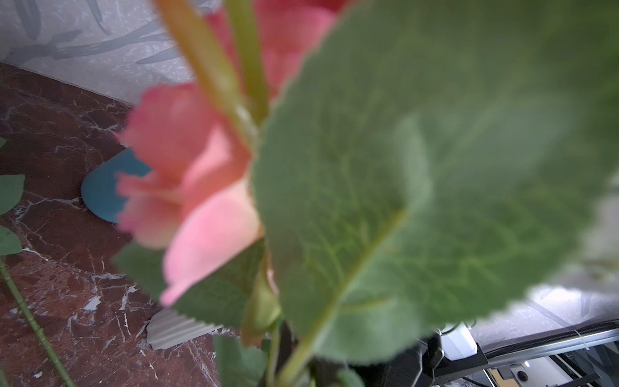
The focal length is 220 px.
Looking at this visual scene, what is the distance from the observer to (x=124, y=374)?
0.309m

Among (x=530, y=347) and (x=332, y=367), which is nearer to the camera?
(x=332, y=367)

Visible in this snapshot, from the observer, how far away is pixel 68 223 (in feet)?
1.056

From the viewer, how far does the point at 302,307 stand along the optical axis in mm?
73

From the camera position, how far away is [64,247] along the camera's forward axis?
0.308m

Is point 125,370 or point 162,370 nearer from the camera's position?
point 125,370

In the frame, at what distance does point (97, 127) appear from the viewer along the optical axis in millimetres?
419

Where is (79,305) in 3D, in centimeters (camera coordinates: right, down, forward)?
(-31.5, 14.7, 29.8)

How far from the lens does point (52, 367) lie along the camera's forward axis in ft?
0.839

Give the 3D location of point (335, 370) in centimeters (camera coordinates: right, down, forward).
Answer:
(0.8, 4.7, 6.1)

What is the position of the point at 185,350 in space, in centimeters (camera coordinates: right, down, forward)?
(-22.4, 27.0, 39.5)

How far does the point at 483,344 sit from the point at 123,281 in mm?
1009

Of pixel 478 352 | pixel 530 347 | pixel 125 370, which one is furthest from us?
pixel 530 347

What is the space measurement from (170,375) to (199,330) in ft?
0.371

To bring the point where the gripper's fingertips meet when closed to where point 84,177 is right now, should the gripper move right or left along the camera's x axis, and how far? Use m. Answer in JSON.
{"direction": "left", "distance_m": 0.379}

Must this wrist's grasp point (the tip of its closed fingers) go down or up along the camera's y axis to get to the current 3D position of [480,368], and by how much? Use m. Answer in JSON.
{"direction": "down", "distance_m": 0.223}

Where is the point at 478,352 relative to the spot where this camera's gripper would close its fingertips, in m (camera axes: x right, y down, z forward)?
(0.289, 0.203, 0.271)

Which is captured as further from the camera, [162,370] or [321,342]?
[162,370]

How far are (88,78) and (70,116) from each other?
9.9 centimetres

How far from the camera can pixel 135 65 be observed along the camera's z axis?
459mm

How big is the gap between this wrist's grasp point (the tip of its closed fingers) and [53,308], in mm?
382

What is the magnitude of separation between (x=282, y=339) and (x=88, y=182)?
0.438 m

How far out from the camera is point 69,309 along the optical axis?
28.7cm

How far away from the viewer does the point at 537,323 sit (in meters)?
0.676

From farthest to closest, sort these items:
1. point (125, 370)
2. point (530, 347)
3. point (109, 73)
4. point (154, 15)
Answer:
point (530, 347) > point (109, 73) > point (154, 15) > point (125, 370)

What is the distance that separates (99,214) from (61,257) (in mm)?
71

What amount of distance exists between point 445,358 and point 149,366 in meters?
0.501
